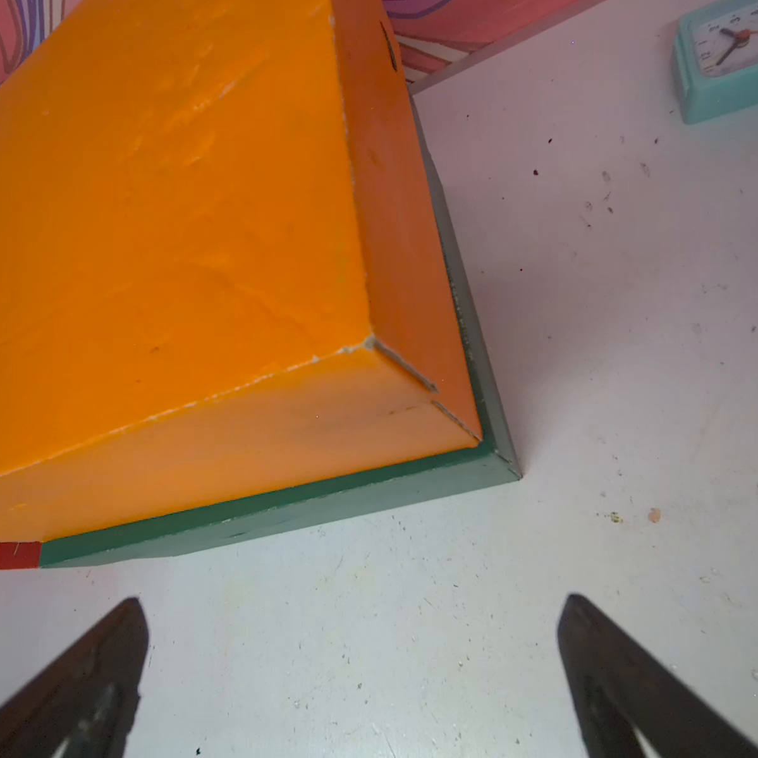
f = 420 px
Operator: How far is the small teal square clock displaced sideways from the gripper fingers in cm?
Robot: To line the gripper up with the small teal square clock, it needs to move 24.6 centimeters to the right.
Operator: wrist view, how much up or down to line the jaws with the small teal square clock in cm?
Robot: In the wrist view, the vertical jog that puts the tool tip in line with the small teal square clock is 14.1 centimeters up.
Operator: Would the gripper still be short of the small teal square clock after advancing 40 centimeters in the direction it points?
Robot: no
